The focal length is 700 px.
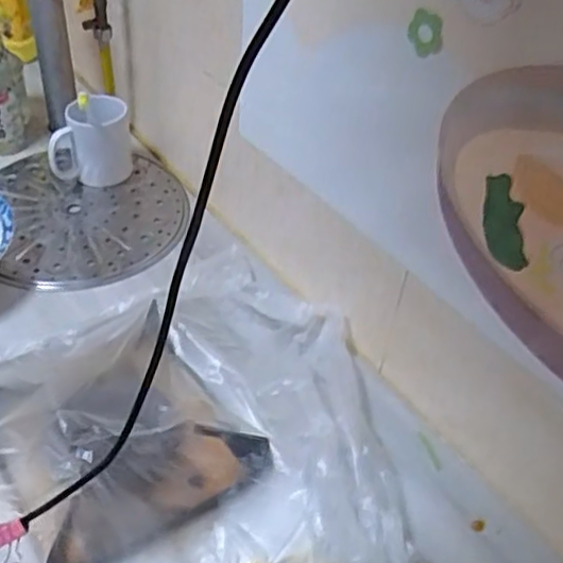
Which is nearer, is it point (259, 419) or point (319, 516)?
point (319, 516)

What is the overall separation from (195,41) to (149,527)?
0.590 metres

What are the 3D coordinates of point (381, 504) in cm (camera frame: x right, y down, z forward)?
(8.5, 19.1, 61.4)

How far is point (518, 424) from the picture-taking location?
0.653m

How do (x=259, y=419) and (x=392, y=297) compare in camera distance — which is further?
(x=392, y=297)

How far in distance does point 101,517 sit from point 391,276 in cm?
34.9

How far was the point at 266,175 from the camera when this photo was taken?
78.7 centimetres

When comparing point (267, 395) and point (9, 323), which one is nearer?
point (267, 395)

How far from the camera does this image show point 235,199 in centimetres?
86.2

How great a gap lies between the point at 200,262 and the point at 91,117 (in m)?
0.264

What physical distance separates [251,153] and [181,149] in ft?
1.006

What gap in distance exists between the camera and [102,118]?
0.912 meters

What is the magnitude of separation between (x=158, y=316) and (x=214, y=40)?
35.9cm

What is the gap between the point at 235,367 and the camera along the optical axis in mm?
699

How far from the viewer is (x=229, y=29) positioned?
0.810m

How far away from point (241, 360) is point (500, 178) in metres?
0.327

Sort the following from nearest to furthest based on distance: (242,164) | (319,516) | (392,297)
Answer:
(319,516) < (392,297) < (242,164)

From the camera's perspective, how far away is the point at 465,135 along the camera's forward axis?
21.60 inches

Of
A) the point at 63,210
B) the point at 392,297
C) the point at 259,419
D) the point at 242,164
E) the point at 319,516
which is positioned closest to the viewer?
the point at 319,516

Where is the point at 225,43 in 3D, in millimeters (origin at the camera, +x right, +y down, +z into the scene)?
(-67, -283, 822)

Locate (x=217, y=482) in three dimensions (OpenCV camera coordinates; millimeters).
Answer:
(-57, 176, 612)

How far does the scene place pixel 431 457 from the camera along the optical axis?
2.270 ft

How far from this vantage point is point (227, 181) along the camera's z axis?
85.0cm
